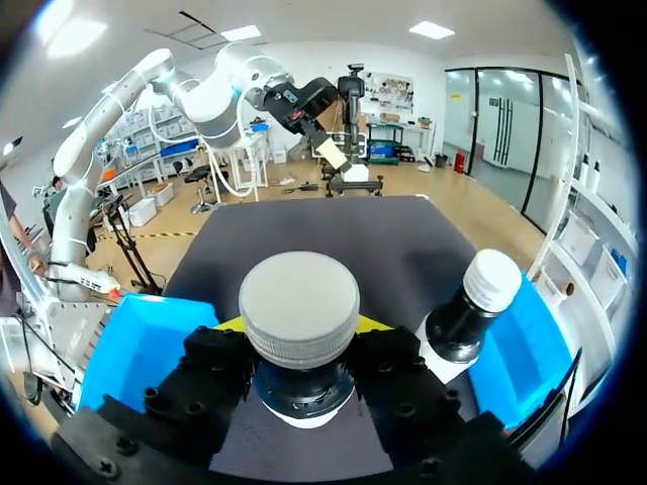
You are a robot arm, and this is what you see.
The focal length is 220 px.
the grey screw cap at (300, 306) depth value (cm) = 7
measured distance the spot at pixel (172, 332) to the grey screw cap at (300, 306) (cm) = 31
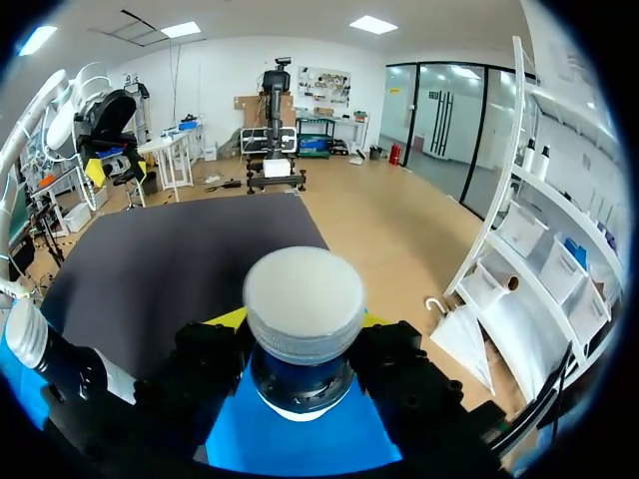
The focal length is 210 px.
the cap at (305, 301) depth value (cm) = 7
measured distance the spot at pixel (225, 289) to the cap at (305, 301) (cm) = 27
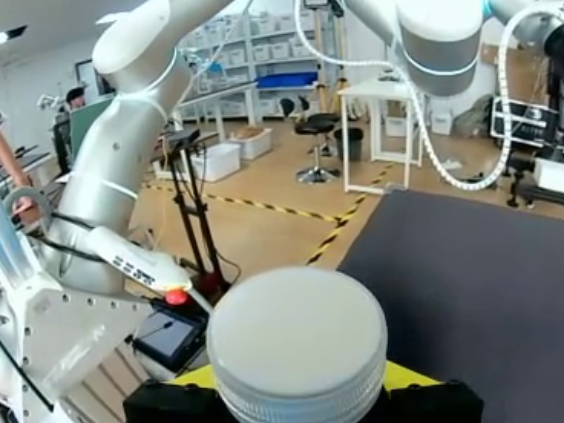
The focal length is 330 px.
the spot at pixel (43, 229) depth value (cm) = 38
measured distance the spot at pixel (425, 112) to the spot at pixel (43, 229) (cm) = 389
